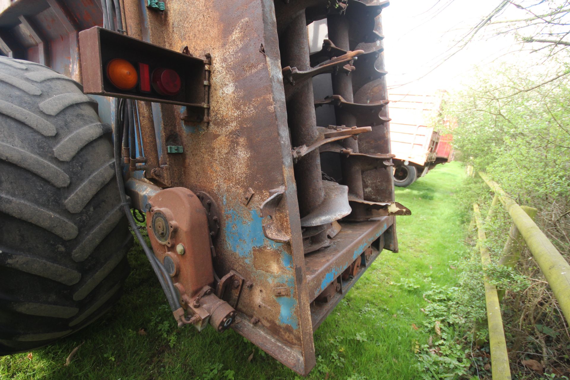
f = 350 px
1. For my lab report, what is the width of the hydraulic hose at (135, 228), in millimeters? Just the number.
24
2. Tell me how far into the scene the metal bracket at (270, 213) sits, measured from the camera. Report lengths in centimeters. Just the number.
129.0
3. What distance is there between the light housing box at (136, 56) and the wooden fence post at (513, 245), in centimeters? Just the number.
248.5
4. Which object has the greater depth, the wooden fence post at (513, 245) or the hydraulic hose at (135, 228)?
wooden fence post
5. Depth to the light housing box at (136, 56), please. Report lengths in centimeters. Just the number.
125.6
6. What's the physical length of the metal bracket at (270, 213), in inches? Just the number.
7.4
